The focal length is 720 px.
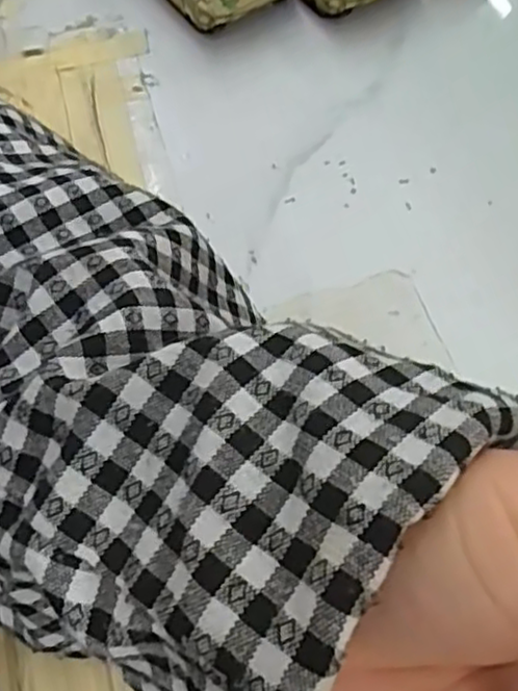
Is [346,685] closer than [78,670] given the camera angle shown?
Yes

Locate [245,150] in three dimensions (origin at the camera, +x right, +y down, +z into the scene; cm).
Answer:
(-0.5, -7.8, 28.8)

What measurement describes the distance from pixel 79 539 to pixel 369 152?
0.212m

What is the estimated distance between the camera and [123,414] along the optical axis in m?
0.130

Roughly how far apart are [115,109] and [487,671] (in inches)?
9.90

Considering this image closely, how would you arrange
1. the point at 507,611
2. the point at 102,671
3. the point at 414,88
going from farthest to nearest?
the point at 414,88
the point at 102,671
the point at 507,611

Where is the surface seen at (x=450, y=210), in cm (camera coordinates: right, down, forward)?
(7.4, -5.2, 27.6)

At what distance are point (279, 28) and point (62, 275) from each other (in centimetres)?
21.0

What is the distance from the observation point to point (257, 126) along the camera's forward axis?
0.293 m

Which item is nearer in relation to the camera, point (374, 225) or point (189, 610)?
point (189, 610)

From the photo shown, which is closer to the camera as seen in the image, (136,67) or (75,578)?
(75,578)

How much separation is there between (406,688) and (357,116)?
0.228 m

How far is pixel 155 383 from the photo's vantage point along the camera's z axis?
132 millimetres

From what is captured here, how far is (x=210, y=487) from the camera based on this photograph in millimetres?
119

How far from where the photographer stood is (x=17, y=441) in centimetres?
13.7

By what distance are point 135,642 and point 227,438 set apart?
3.7 cm

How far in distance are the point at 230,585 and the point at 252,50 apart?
26.3 centimetres

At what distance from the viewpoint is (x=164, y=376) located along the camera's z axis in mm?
133

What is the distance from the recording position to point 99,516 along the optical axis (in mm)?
128

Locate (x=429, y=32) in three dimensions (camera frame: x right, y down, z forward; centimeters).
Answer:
(7.7, -14.1, 32.5)

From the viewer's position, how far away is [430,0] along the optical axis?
1.089 ft

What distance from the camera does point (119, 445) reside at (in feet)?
0.425

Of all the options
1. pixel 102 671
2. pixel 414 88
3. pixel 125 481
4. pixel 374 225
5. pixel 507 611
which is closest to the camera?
pixel 507 611
